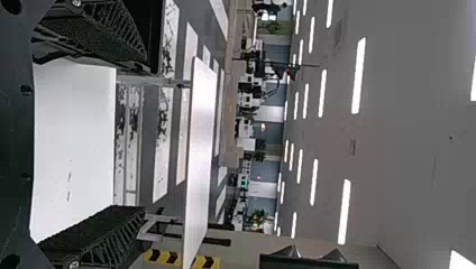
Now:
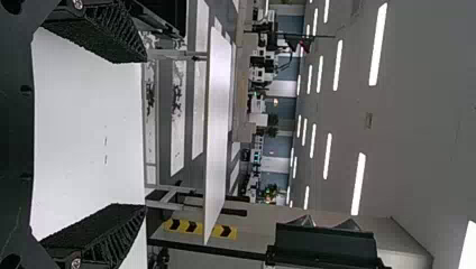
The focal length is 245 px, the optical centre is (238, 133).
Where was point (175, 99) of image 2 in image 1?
[161, 124]
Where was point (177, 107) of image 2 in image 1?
[163, 131]
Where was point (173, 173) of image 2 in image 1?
[155, 199]
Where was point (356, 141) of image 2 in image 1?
[341, 168]
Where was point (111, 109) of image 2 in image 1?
[79, 142]
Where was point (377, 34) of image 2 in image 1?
[358, 65]
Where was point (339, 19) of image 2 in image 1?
[323, 50]
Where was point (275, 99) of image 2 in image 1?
[262, 123]
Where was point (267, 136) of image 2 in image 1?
[255, 160]
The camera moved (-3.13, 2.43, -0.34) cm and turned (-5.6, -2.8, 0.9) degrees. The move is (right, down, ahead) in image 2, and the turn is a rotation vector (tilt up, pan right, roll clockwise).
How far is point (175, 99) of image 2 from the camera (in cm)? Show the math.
In image 1: (161, 124)
Lens distortion: small
Corrected for the turn = (161, 124) rotated by (5.6, 2.8, -0.9) degrees = (173, 101)
Disparity in x = 173 − 175 = -2 px, too small to triangulate
Depth ≈ 272.6 cm
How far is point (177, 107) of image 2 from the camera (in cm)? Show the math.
In image 1: (163, 131)
Lens distortion: small
Corrected for the turn = (163, 131) rotated by (5.6, 2.8, -0.9) degrees = (175, 108)
Disparity in x = 175 − 177 = -2 px, too small to triangulate
Depth ≈ 279.4 cm
